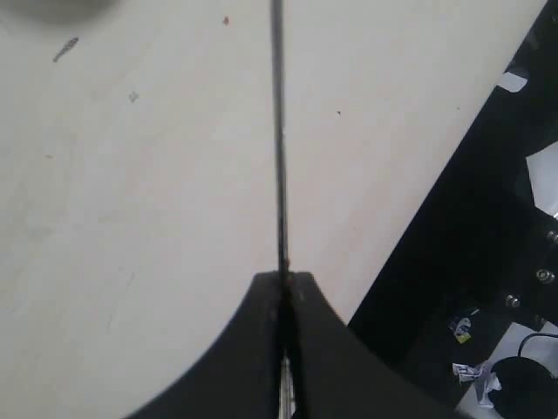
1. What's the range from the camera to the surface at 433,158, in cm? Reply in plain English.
Its depth is about 26.6 centimetres.
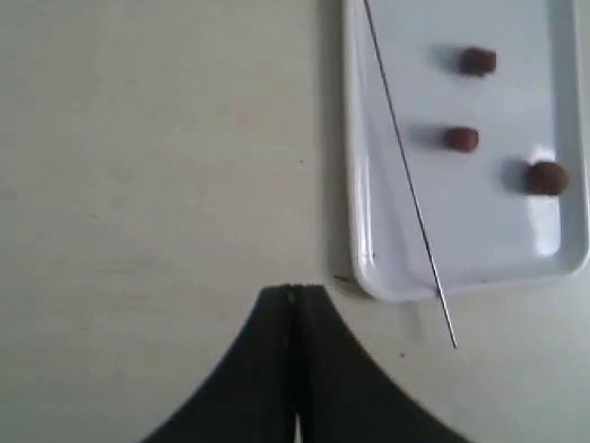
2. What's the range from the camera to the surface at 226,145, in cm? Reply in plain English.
Its depth is about 34.2 centimetres.
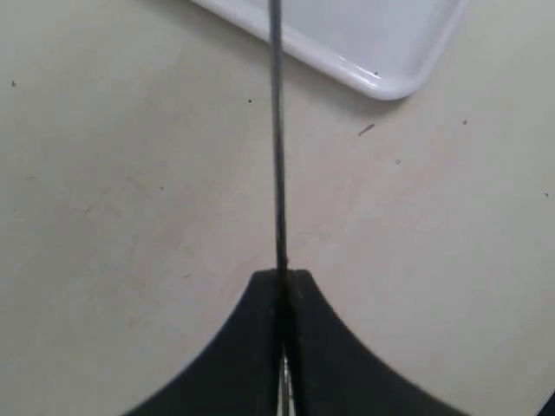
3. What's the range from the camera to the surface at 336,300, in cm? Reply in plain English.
Its depth is about 29.7 centimetres.
